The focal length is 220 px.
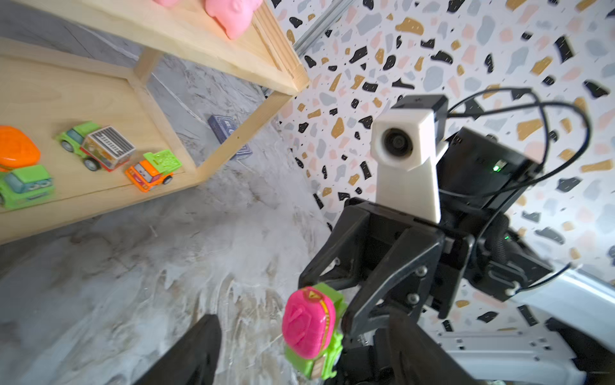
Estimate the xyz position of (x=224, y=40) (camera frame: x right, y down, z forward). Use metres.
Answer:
(-0.053, -0.100, 0.144)

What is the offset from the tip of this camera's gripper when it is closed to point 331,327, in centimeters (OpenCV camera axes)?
(1.5, 1.2, 1.9)

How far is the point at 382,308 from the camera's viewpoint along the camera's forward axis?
14.8cm

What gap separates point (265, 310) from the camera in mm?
343

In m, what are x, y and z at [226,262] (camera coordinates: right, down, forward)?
(-0.115, 0.087, 0.325)

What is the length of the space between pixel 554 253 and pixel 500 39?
0.50 meters

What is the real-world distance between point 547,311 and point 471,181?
204 mm

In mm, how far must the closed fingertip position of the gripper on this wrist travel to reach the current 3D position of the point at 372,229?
105

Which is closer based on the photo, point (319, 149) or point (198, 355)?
point (198, 355)

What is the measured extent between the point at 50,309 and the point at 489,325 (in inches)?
34.75

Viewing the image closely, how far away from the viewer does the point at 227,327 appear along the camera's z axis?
0.928ft

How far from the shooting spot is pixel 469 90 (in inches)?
21.86

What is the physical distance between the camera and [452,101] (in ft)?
1.88

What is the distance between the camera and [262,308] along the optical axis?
1.115 feet

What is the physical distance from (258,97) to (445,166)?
0.62 m

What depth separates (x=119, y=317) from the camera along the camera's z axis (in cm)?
20.3

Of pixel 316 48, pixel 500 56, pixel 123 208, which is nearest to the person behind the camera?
pixel 123 208

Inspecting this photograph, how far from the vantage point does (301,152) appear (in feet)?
2.52

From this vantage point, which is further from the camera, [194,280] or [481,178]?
[194,280]

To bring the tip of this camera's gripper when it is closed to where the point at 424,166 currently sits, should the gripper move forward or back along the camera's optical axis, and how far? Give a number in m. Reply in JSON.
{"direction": "forward", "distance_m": 0.053}

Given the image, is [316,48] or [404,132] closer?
[404,132]

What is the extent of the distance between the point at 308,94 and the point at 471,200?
0.64 m

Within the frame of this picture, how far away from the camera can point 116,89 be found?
0.919 ft

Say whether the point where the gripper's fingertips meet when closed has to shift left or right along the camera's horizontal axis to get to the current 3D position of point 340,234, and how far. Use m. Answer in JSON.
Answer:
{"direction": "right", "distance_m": 0.027}

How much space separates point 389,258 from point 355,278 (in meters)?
0.06

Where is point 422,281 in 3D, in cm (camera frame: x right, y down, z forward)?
(8.1, 5.1, 14.6)

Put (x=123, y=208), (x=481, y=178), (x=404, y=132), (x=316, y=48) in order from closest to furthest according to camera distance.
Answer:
(x=404, y=132)
(x=481, y=178)
(x=123, y=208)
(x=316, y=48)
